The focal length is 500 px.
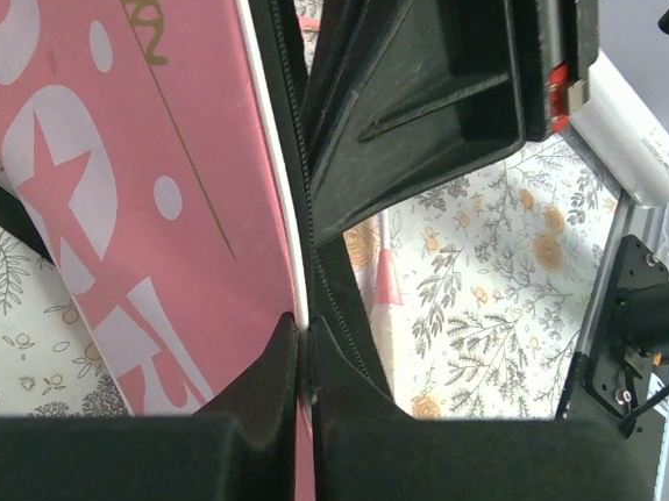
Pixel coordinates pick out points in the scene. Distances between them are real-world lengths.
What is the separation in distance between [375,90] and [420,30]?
2.2cm

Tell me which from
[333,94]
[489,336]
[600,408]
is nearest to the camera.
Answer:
[333,94]

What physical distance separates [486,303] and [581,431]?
16.35 inches

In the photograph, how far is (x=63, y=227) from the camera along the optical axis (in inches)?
9.09

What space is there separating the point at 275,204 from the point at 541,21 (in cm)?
8.9

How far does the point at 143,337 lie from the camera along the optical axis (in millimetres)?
209

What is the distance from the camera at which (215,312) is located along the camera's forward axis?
0.168m

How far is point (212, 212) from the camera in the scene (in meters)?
0.155

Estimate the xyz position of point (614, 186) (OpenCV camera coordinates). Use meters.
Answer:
(0.321, -0.073, 0.584)

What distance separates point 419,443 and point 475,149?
0.464 feet

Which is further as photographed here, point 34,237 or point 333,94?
point 34,237

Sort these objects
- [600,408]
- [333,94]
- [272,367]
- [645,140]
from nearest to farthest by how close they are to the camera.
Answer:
1. [272,367]
2. [333,94]
3. [600,408]
4. [645,140]

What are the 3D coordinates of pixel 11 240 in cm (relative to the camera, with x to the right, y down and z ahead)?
(-18.4, -0.6, 27.5)

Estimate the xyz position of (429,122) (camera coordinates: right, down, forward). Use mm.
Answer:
(29, -39, 156)

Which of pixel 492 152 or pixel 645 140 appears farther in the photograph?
pixel 645 140

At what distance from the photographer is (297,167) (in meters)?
0.135

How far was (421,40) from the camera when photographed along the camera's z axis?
14.4cm

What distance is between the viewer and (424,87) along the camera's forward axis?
151 millimetres

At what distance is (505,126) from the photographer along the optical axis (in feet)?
0.518

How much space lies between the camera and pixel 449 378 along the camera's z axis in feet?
1.280

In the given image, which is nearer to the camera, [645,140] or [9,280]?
[9,280]

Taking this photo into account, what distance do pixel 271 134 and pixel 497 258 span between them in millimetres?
367

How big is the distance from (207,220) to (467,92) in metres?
0.088
